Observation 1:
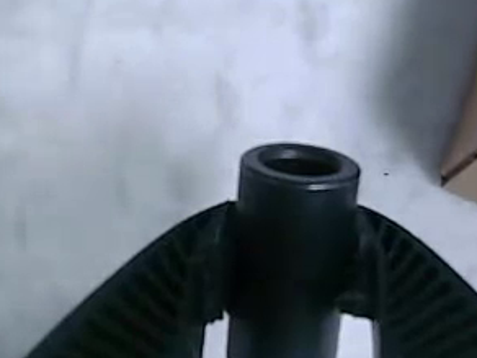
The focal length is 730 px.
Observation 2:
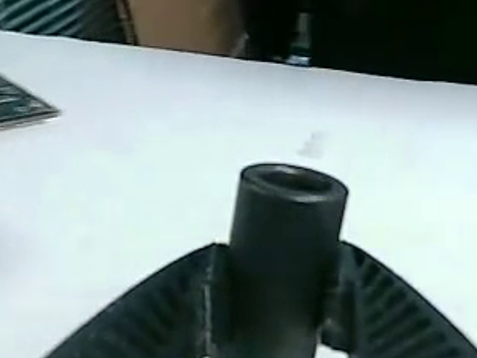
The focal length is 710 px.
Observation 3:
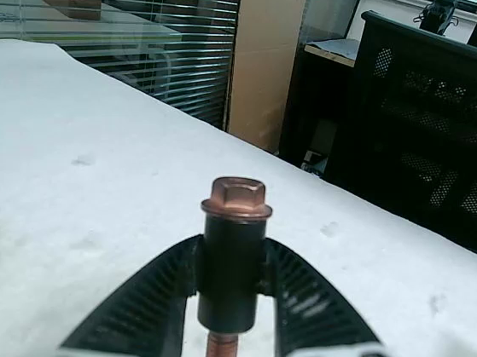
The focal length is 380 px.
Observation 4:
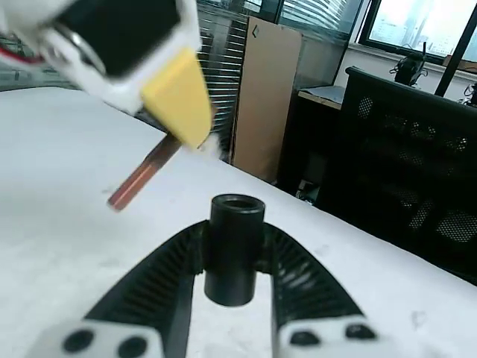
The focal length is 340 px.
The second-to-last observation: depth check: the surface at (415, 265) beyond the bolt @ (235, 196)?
yes
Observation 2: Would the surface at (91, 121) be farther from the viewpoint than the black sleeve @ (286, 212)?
yes
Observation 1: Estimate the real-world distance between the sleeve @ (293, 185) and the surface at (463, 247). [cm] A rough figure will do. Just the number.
8
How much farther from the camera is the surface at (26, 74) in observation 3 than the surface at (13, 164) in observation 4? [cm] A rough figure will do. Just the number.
16
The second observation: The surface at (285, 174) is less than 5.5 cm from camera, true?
no
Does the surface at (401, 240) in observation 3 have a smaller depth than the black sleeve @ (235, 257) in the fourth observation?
no
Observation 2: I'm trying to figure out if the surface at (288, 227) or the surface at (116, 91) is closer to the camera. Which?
surface at (288, 227)
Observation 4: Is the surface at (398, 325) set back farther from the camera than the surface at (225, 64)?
no
